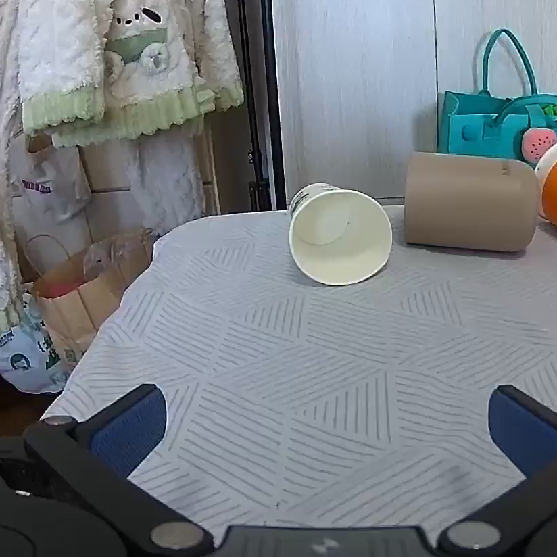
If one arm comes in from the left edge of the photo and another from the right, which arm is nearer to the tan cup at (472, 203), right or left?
Right

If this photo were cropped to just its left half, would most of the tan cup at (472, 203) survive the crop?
No

